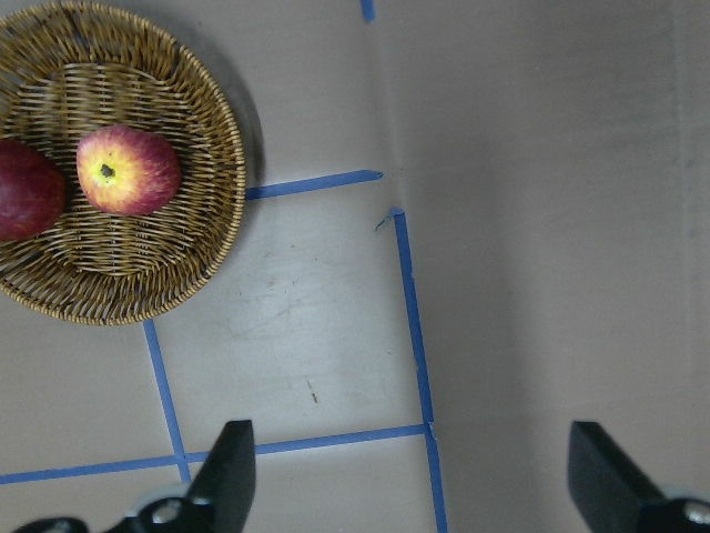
Quick one: depth of pixel (330, 23)?
Options: 41 centimeters | 62 centimeters
Answer: 41 centimeters
Work out how far pixel (367, 282) is from the camera's viewpoint.
Options: 80 centimeters | 45 centimeters
Answer: 45 centimeters
how far away is pixel (572, 118) from the camera in this shot
Options: 42 centimeters | 19 centimeters
Answer: 42 centimeters
Range to pixel (196, 121)?
Options: 42 centimeters | 25 centimeters | 15 centimeters | 70 centimeters
Answer: 42 centimeters
Please report the distance between the lens and pixel (183, 343).
Options: 92 centimeters | 47 centimeters
Answer: 47 centimeters
Taking depth into account, what's the distance between pixel (196, 121) and pixel (97, 396)?
Options: 44 centimeters | 27 centimeters | 17 centimeters | 11 centimeters
Answer: 27 centimeters
